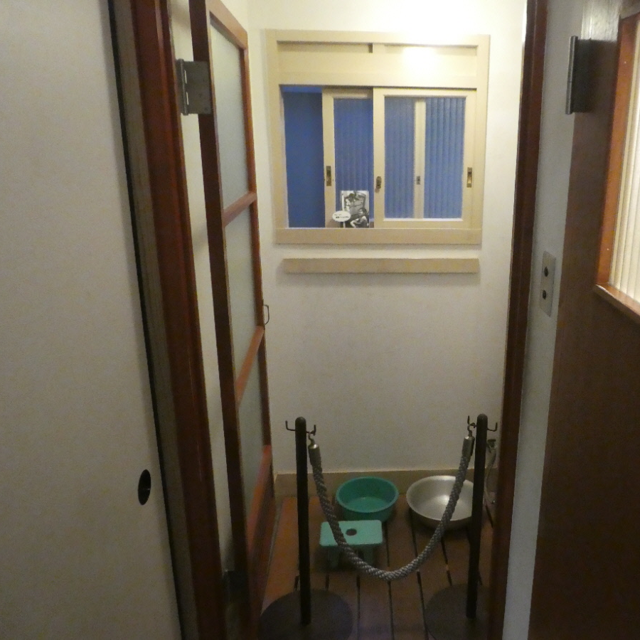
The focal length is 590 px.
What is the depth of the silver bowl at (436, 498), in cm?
244.7
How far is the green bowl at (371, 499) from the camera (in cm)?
246.9
